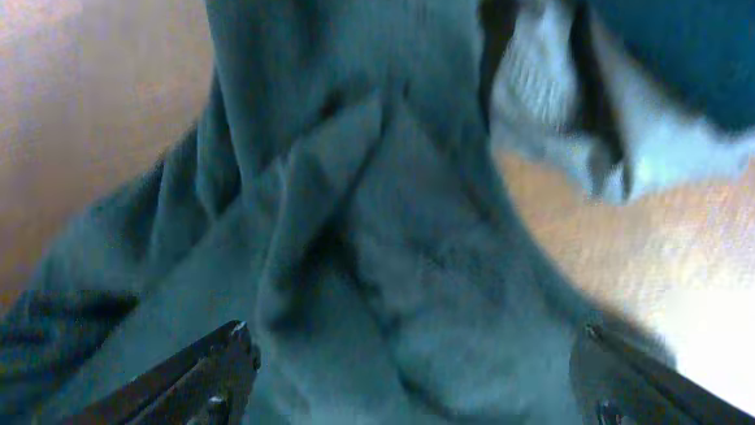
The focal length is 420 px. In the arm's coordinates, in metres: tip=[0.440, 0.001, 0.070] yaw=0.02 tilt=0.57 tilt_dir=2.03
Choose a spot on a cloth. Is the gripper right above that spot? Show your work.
Cloth: pixel (408, 345)
Spot straight below the gripper: (463, 292)
Error right in the image ~ -0.017 m
Error up in the image ~ -0.018 m
Image right, in the arm's axes = (cos(yaw), sin(yaw)) = (cos(0.02), sin(0.02)) = (1.000, 0.020)
Image up, in the arm's axes = (-sin(yaw), cos(yaw)) = (-0.020, 1.000)
Move = error right * image right + error up * image up = -0.017 * (1.000, 0.020) + (-0.018) * (-0.020, 1.000) = (-0.017, -0.018) m
Goal = tip + move = (0.440, 0.001) + (-0.017, -0.018) = (0.423, -0.017) m
Distance to move = sqrt((-0.017)**2 + (-0.018)**2) = 0.025 m
Lined up (within 0.02 m)? 0.025 >= 0.02, so no
